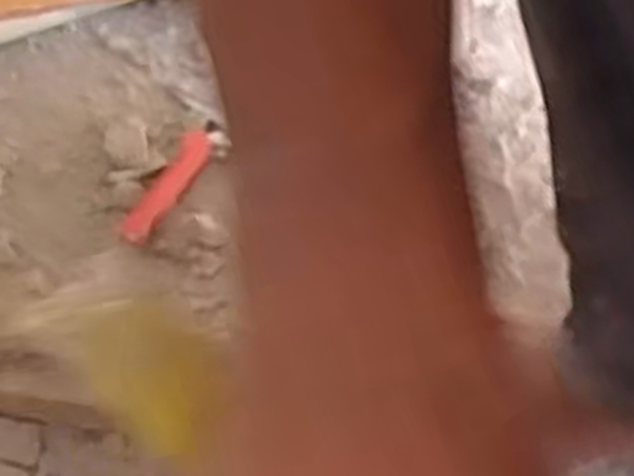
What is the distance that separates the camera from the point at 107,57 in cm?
73.6

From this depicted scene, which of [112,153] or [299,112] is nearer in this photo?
[299,112]

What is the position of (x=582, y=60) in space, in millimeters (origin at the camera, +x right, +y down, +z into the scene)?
(101, -69, 453)

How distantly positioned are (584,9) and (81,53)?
0.393 m

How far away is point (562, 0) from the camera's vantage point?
43.4 cm

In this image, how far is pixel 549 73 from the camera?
46.2cm

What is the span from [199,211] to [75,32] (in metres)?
0.170

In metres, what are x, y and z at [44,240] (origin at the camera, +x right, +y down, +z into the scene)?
(-0.156, 0.002, 0.642)

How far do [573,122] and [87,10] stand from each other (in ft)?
1.239

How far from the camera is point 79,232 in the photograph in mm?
652

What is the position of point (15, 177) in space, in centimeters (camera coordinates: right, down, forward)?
(-18.1, -3.6, 66.7)

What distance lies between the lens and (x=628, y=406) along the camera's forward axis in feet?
1.865

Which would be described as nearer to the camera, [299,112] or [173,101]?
[299,112]

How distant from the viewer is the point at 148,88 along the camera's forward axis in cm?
72.8

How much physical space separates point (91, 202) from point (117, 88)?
0.097m

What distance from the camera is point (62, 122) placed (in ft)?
2.280

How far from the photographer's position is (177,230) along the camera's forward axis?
65.4cm

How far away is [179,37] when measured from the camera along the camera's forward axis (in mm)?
748

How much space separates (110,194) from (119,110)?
0.067m

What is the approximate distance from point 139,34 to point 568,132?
1.169ft
